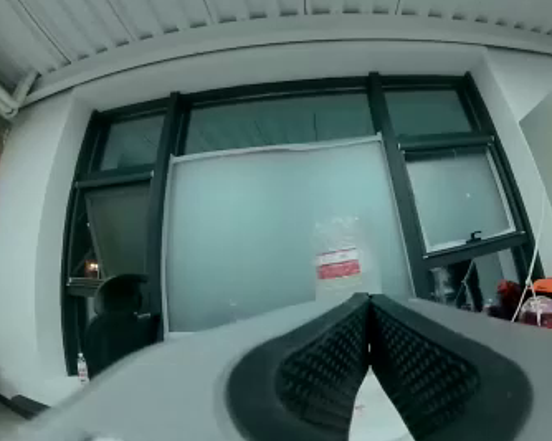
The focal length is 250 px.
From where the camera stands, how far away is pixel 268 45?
1.528 meters

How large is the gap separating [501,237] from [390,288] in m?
0.862

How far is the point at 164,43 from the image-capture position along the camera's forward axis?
1639mm

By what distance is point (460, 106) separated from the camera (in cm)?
157.6

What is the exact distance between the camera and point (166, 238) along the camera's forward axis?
5.787 feet

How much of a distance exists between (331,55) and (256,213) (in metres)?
1.232

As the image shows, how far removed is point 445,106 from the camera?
160.4 cm

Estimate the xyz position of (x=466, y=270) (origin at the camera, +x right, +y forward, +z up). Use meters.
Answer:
(1.372, 1.505, -0.440)

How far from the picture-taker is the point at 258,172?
173.1cm

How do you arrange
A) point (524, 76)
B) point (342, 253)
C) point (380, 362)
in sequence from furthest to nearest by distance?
point (524, 76)
point (342, 253)
point (380, 362)

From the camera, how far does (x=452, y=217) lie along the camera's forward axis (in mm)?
1395

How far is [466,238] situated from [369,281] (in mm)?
1016

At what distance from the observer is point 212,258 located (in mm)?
1689

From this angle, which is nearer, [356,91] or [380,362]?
[380,362]

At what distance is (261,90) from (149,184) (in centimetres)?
110.0

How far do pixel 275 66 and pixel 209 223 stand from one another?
120.0 centimetres

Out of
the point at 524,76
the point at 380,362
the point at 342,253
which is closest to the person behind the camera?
the point at 380,362

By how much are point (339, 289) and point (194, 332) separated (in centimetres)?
115.2

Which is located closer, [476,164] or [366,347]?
[366,347]

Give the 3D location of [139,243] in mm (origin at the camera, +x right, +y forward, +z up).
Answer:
(-980, 1846, -183)

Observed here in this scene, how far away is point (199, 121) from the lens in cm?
201.1

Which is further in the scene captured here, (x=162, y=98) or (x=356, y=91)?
(x=162, y=98)

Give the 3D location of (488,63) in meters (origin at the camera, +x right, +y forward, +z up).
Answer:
(1.566, 1.187, 1.202)
